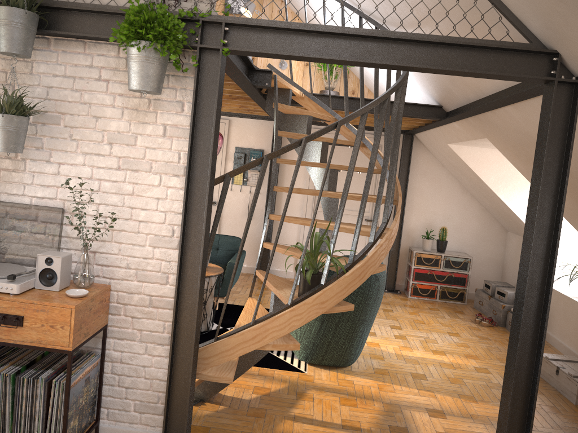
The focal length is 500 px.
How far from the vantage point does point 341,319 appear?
4258 millimetres

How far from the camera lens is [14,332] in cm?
250

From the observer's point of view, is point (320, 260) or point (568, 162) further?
point (320, 260)

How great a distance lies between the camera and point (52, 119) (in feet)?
9.47

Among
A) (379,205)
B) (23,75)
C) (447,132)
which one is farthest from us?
(447,132)

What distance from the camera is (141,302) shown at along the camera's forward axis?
293 centimetres

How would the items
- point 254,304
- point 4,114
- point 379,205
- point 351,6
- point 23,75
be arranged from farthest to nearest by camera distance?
point 351,6
point 254,304
point 379,205
point 23,75
point 4,114

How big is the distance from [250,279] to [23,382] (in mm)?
4821

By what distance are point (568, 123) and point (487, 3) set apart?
31.3 inches

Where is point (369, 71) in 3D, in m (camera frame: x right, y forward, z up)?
(1.04, 6.45, 1.59)

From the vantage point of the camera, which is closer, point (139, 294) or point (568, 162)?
point (568, 162)

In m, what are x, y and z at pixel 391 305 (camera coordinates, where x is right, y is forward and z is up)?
(1.38, 6.71, -1.48)

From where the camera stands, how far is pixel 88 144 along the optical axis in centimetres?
289

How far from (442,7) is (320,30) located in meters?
1.11

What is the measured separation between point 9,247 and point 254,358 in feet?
5.71

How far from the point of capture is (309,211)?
7552 millimetres

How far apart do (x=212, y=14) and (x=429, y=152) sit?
526 cm

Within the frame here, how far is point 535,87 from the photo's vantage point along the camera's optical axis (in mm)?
2868

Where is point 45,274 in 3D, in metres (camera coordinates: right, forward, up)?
(-1.31, 2.68, -0.42)

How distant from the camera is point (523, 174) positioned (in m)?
4.69

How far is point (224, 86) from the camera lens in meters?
4.59

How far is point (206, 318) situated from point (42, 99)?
276 centimetres

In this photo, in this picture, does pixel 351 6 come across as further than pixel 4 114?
Yes
